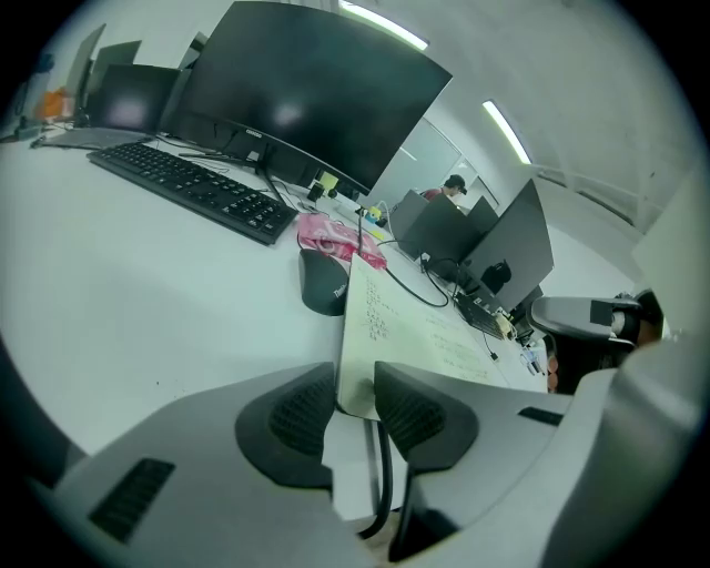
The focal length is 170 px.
<question>Where along the depth axis is the spot at pixel 459,266, counting from the camera? [inches] Return JSON.</question>
<answer>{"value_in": 19.3}</answer>
<question>Estimate depth: the spot at pixel 334,135. [inches] Return JSON.</question>
<answer>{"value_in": 11.7}</answer>
<question>Tell me the distance from the viewpoint to the spot at pixel 251,389. [inches] Return JSON.</question>
<answer>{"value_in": 2.5}</answer>
